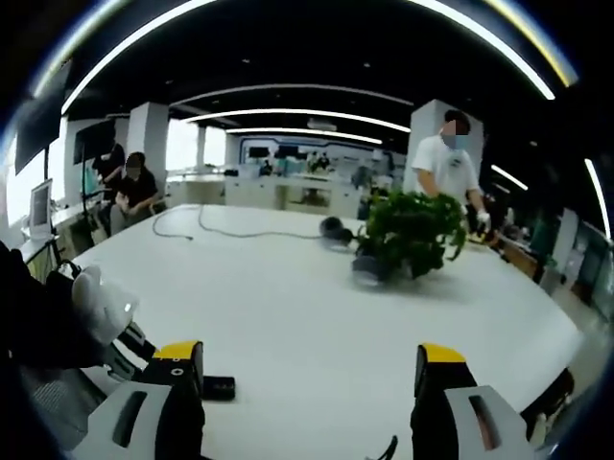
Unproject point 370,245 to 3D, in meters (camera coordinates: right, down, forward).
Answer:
(0.195, -0.009, 0.613)

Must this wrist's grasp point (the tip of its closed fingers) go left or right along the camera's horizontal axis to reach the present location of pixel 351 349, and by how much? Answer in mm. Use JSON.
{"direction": "right", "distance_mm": 68}

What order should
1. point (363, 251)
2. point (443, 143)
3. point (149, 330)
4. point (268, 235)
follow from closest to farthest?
point (149, 330) < point (363, 251) < point (268, 235) < point (443, 143)

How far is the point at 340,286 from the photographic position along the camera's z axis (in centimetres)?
52.5

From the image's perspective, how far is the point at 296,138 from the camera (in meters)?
4.672

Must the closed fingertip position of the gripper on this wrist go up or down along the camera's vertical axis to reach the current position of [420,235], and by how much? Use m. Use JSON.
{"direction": "up", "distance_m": 0.093}

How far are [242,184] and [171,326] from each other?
105.46 inches

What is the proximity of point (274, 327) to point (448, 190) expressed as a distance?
1368 millimetres

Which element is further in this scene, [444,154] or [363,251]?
[444,154]

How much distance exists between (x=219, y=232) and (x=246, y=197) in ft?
6.810

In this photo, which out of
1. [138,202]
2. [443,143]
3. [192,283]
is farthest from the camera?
[138,202]

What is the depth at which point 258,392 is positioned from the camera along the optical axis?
23.6cm

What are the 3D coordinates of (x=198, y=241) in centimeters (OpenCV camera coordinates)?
(-41.4, -2.9, 68.5)

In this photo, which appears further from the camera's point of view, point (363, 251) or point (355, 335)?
point (363, 251)

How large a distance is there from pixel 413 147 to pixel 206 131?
4.842 m

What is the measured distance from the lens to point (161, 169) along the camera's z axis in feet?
10.369

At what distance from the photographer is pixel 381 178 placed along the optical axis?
2.958m

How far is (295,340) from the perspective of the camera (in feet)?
1.128

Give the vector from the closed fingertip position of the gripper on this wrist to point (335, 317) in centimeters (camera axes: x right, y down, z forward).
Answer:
(4.6, 9.1, 28.5)

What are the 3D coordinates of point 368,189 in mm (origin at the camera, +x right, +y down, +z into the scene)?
(842, -827, 2649)

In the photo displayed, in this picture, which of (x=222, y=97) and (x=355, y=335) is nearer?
(x=355, y=335)

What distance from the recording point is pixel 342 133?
4.499 metres

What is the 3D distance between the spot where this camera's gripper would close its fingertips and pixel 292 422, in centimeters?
19.3

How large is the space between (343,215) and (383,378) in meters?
2.504

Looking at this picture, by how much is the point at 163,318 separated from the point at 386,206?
0.629 meters

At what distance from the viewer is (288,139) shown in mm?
4697

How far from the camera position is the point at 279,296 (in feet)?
1.513
